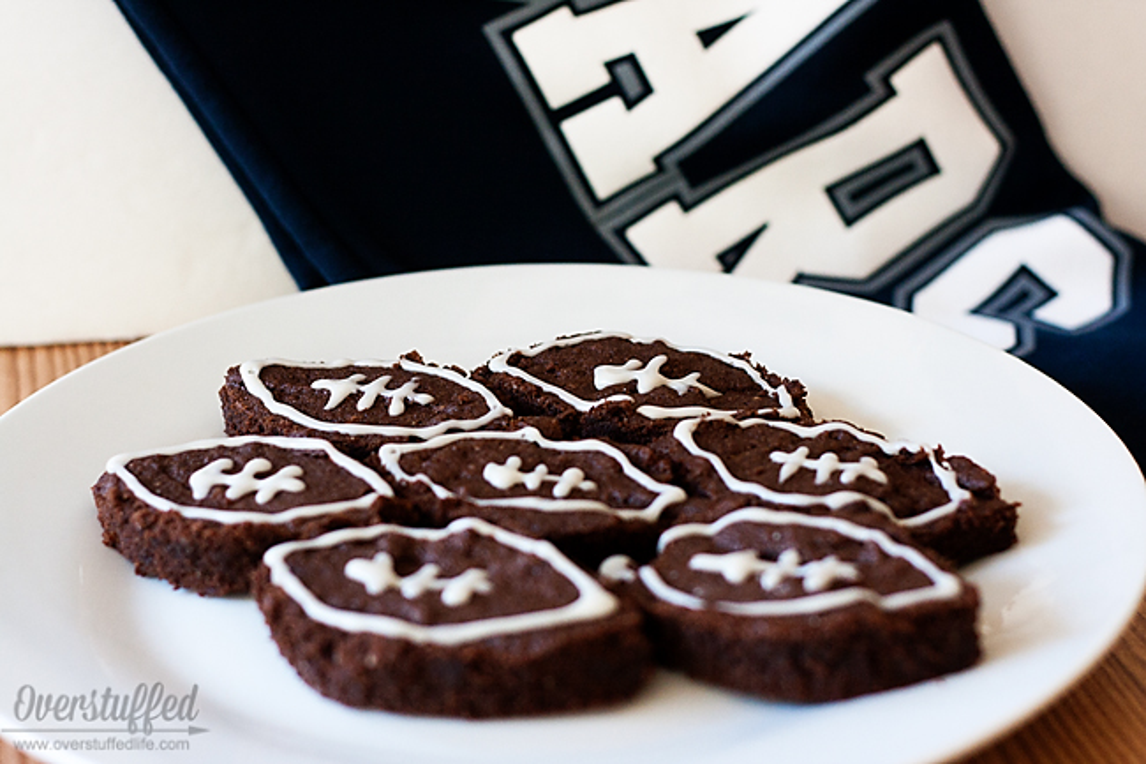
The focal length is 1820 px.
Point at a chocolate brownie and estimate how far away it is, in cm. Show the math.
Location: (450, 623)
Opposite edges: (256, 595), (647, 651)
Span in pixels = √((647 − 256)² + (651 − 595)²) = 395 px
Actual span ≈ 7.2 cm
Distance = focal length × actual span ÷ span in pixels = 1820 × 7.2 ÷ 395 = 33.2 cm
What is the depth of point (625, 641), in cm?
32.9
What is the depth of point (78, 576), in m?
0.371
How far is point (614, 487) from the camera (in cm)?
38.0
